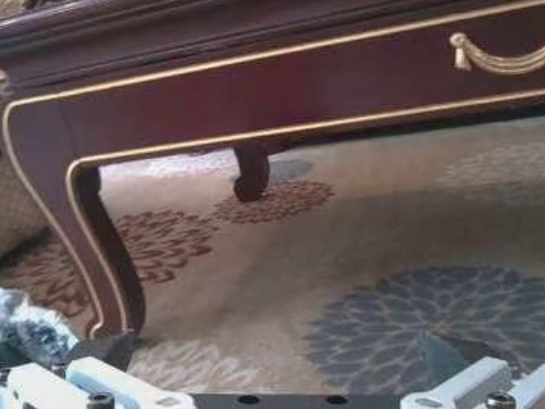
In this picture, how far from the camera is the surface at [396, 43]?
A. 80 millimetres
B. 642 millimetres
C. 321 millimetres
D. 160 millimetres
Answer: B
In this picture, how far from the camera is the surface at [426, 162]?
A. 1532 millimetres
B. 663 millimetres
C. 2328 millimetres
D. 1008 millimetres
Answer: A
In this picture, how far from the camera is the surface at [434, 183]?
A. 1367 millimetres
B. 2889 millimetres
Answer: A
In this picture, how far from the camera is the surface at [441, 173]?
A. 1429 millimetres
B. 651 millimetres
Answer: A
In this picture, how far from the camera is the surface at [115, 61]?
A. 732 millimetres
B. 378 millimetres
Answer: A
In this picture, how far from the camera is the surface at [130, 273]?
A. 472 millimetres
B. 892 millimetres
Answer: B
